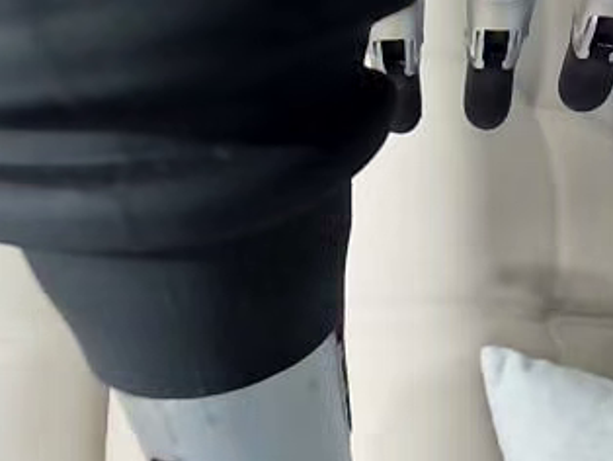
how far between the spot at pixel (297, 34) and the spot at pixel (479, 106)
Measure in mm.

Roughly 146 millimetres

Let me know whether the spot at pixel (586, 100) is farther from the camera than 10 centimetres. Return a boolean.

True

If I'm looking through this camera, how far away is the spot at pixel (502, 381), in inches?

Roughly 16.6 inches

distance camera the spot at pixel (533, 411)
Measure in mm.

Roughly 397 millimetres

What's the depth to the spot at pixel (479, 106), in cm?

Roughly 18.4 centimetres

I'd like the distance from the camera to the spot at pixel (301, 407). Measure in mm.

Roughly 70 millimetres

